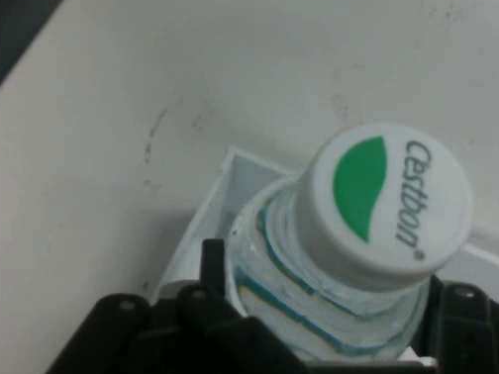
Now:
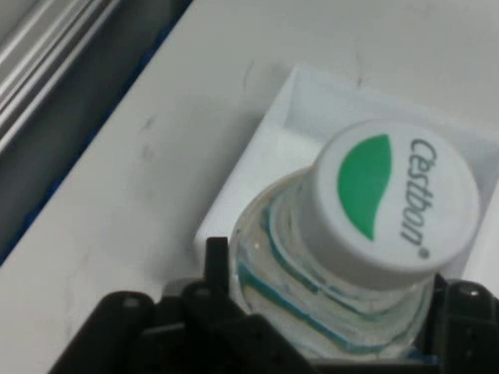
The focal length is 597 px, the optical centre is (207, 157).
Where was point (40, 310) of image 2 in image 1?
out of view
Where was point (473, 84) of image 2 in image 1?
out of view
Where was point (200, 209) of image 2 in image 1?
out of view
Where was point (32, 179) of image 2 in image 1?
out of view
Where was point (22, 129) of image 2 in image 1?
out of view
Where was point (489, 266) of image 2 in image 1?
out of view
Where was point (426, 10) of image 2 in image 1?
[444, 52]
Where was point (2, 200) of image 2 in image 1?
out of view
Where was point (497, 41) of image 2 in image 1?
out of view
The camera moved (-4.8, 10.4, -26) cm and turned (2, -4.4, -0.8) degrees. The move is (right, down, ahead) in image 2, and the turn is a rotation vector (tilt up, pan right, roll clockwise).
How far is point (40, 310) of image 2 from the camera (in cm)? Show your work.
In image 1: out of view, so can't triangulate
Depth: about 51.4 cm
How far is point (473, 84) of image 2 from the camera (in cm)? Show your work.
In image 1: out of view, so can't triangulate
Depth: about 59.4 cm
